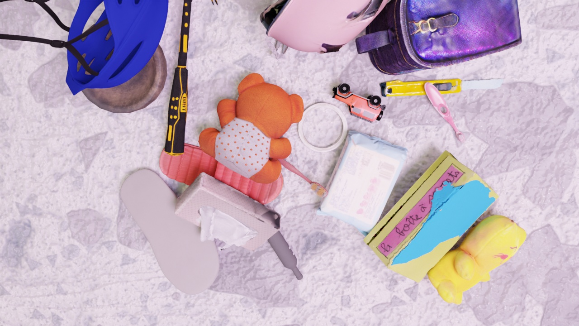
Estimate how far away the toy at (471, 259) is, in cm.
77.5
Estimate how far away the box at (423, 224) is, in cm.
74.5
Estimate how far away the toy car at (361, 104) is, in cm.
75.0
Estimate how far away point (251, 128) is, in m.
0.697
